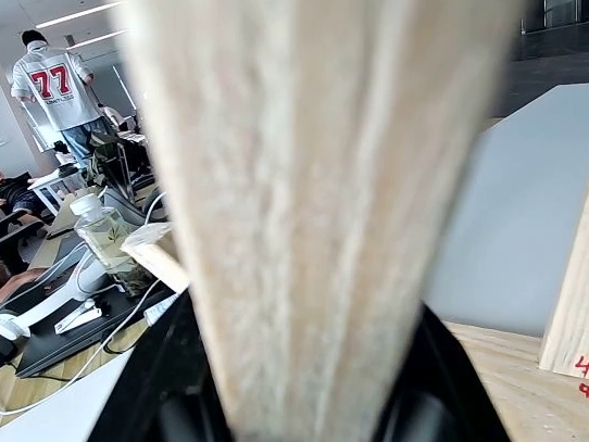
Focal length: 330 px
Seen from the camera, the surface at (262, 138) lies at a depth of 4.0 cm.
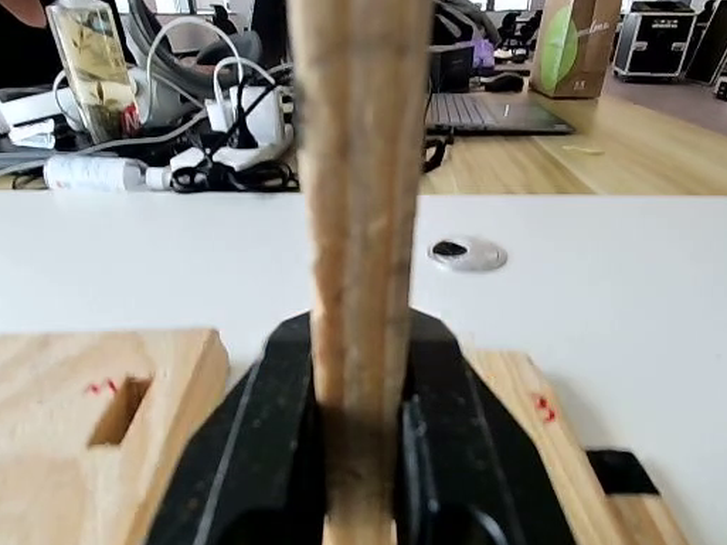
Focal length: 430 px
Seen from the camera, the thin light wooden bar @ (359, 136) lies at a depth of 5.1 cm.
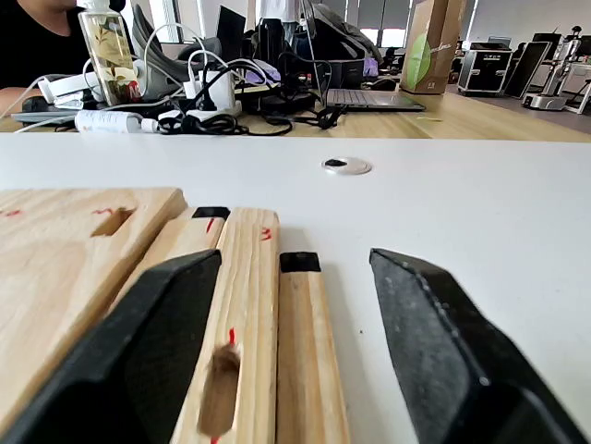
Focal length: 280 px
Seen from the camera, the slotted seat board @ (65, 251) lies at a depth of 14.9 cm.
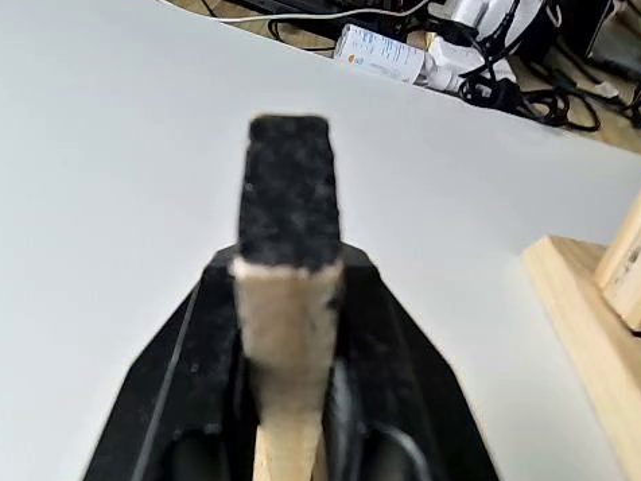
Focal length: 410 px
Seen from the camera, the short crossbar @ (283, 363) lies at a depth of 6.0 cm.
